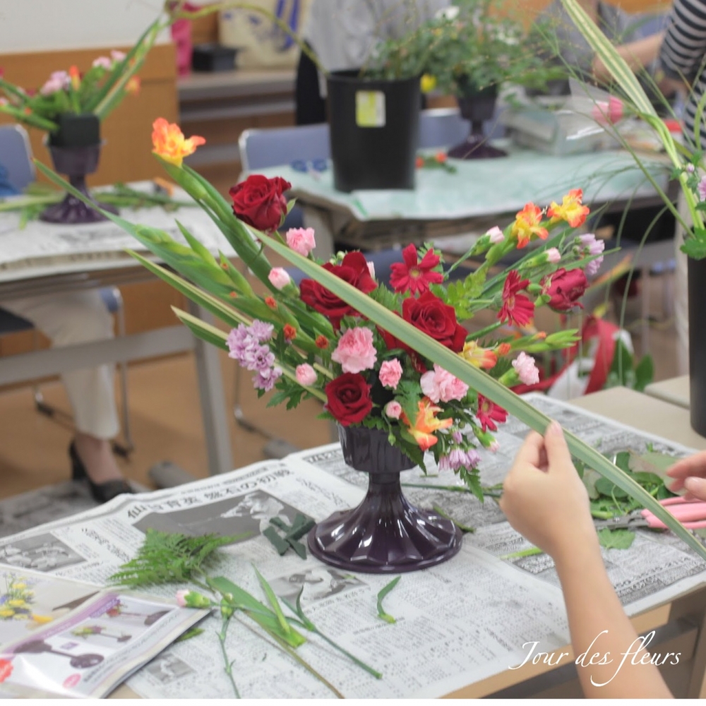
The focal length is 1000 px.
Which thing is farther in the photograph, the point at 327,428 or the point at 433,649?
the point at 327,428

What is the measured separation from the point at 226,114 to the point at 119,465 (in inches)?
78.4

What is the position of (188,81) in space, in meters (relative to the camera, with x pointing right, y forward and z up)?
(-0.69, 4.17, 1.13)

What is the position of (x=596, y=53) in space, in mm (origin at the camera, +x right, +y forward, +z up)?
(287, 1181, 354)

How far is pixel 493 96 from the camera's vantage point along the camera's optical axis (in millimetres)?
2752

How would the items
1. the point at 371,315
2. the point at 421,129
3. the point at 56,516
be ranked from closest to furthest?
the point at 371,315
the point at 56,516
the point at 421,129

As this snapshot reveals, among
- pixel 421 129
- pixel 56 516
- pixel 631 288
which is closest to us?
pixel 56 516

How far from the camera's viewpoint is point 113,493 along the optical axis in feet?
8.02

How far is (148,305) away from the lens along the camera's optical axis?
3.51 metres

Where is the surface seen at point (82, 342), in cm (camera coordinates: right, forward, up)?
(-60, 222, 2)

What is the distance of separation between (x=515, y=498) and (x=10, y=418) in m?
2.61

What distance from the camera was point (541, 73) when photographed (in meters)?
2.33

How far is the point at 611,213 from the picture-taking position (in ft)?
10.3

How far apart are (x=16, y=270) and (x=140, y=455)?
3.39 feet

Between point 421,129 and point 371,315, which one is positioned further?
point 421,129

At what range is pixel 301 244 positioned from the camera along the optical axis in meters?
0.91

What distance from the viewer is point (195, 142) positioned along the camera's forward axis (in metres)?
0.88

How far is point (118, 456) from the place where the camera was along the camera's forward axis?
2.87m

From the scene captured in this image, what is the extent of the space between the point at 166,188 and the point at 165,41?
1277mm

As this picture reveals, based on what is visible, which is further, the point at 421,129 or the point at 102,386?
the point at 421,129

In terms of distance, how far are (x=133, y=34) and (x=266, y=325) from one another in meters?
2.82

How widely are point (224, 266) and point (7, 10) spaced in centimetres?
69

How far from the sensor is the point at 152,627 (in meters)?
0.86
